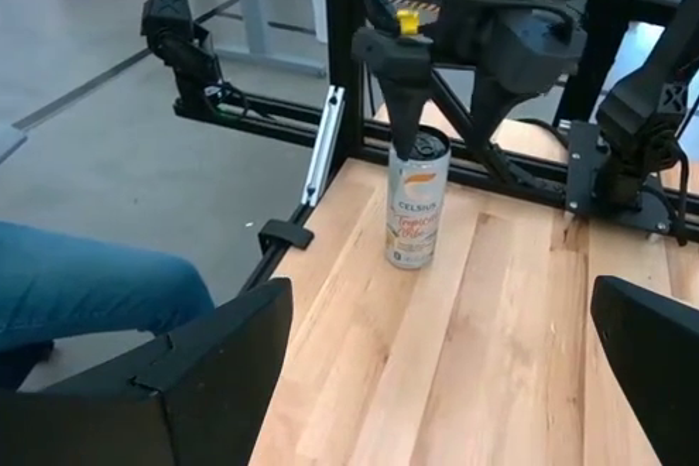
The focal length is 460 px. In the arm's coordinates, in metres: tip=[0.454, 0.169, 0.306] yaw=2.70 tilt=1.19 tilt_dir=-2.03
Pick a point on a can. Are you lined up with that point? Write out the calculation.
Can: pixel (418, 175)
Going straight down, the gripper lands: below the picture
Offset right in the picture ≈ 0.012 m
Offset up in the picture ≈ 0.261 m
Picture right, in the arm's axes = (cos(yaw), sin(yaw)) = (cos(2.70), sin(2.70)) = (-0.904, 0.427)
Picture up, in the arm's axes = (-sin(yaw), cos(yaw)) = (-0.427, -0.904)
Move = offset right * picture right + offset up * picture up = 0.012 * (-0.904, 0.427) + 0.261 * (-0.427, -0.904) = (-0.122, -0.231) m
Goal = tip + move = (0.454, 0.169) + (-0.122, -0.231) = (0.332, -0.062) m
Length of the move = sqrt((-0.122)^2 + (-0.231)^2) = 0.261 m
Lined up (within 0.02 m)? 0.261 >= 0.02, so no
